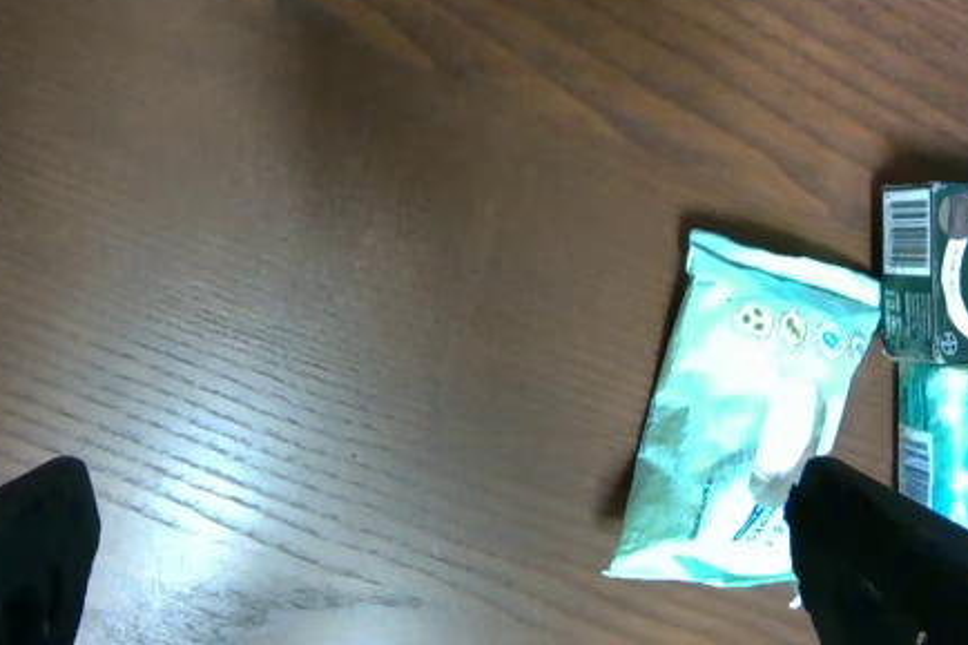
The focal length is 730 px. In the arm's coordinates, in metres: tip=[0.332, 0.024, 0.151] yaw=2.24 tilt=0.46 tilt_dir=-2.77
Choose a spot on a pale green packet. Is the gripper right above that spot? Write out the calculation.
Pale green packet: at (779, 313)
Spot straight below the gripper: (365, 331)
Gap right in the picture ≈ 0.138 m
Gap up in the picture ≈ 0.010 m
Picture right, in the arm's axes = (cos(yaw), sin(yaw)) = (cos(2.24), sin(2.24)) = (-0.620, 0.784)
Picture up, in the arm's axes = (-sin(yaw), cos(yaw)) = (-0.784, -0.620)
Move = gap right * picture right + gap up * picture up = 0.138 * (-0.620, 0.784) + 0.010 * (-0.784, -0.620) = (-0.093, 0.102) m
Goal = tip + move = (0.332, 0.024) + (-0.093, 0.102) = (0.239, 0.126) m
Length of the move = sqrt((-0.093)^2 + 0.102^2) = 0.138 m
Lined up (within 0.02 m)? 0.138 >= 0.02, so no
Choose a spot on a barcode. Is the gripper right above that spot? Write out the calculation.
Barcode: at (904, 201)
Spot straight below the gripper: (365, 331)
Gap right in the picture ≈ 0.194 m
Gap up in the picture ≈ 0.049 m
Picture right, in the arm's axes = (cos(yaw), sin(yaw)) = (cos(2.24), sin(2.24)) = (-0.620, 0.784)
Picture up, in the arm's axes = (-sin(yaw), cos(yaw)) = (-0.784, -0.620)
Move = gap right * picture right + gap up * picture up = 0.194 * (-0.620, 0.784) + 0.049 * (-0.784, -0.620) = (-0.159, 0.122) m
Goal = tip + move = (0.332, 0.024) + (-0.159, 0.122) = (0.173, 0.146) m
Length of the move = sqrt((-0.159)^2 + 0.122^2) = 0.200 m
Lined up (within 0.02 m)? 0.200 >= 0.02, so no
